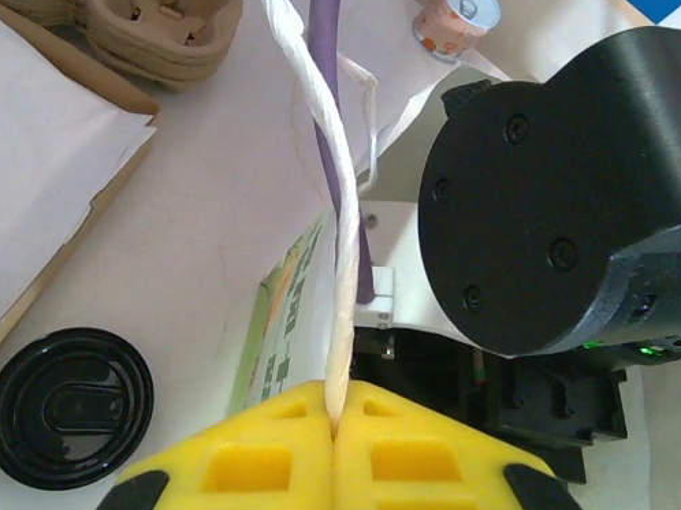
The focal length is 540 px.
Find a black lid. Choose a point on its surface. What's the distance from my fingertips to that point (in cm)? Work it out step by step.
Where the fingertips would meet: at (336, 411), depth: about 9.4 cm
Black lid: at (70, 404), depth: about 32.2 cm
Forward = object depth - fingertip depth = 32.2 - 9.4 = 22.8 cm
Right of the fingertips: about -15.7 cm
Down from the fingertips: about 8.2 cm
Straight-line distance = sqrt(forward^2 + right^2 + down^2) = sqrt(22.8^2 + (-15.7)^2 + 8.2^2) = 28.9 cm
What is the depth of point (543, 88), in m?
0.104
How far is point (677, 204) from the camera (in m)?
0.082
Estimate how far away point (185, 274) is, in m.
0.393
